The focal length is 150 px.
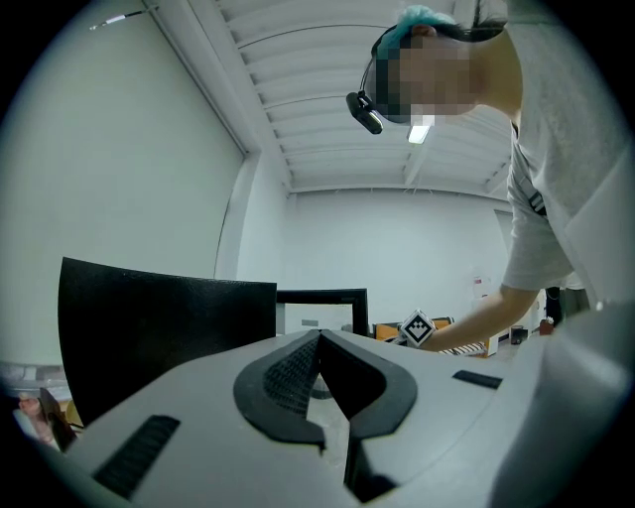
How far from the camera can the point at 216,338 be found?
15.2cm

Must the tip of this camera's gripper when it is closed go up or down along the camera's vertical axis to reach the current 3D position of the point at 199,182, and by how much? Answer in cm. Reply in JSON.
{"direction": "up", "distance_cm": 62.0}

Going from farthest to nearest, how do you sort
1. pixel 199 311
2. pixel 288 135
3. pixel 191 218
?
pixel 288 135, pixel 191 218, pixel 199 311

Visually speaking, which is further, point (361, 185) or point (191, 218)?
point (361, 185)

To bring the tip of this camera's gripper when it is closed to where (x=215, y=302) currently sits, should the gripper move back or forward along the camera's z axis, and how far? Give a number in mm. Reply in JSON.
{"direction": "forward", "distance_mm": 48}

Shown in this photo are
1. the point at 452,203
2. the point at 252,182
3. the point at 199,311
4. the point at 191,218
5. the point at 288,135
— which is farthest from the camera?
the point at 452,203

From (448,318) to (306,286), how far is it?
7.016 feet

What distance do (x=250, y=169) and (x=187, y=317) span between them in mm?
1724

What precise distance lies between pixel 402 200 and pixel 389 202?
0.796ft

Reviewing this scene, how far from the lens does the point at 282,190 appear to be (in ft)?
7.20

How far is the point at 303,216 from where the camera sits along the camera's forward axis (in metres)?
2.41

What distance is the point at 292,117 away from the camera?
4.493ft

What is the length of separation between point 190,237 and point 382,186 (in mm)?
2569

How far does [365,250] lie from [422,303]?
3.760 feet

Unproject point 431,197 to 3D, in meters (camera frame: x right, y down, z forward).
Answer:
(2.010, -0.999, 2.214)

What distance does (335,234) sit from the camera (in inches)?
89.13

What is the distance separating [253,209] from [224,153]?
656 millimetres

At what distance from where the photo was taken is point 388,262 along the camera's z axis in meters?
2.06

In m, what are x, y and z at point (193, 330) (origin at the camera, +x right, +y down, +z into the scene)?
(-0.151, 0.094, 0.139)

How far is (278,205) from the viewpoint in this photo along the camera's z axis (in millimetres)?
2045

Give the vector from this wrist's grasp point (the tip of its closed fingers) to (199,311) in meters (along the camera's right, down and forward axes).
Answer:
(-0.150, 0.016, 0.037)

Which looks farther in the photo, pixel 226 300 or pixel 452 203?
pixel 452 203

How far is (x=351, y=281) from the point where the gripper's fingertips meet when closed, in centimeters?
204.0

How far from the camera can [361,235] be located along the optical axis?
87.03 inches

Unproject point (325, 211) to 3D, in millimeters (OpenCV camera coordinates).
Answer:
(124, -685, 2381)

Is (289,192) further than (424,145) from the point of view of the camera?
Yes

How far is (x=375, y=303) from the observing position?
6.413 feet
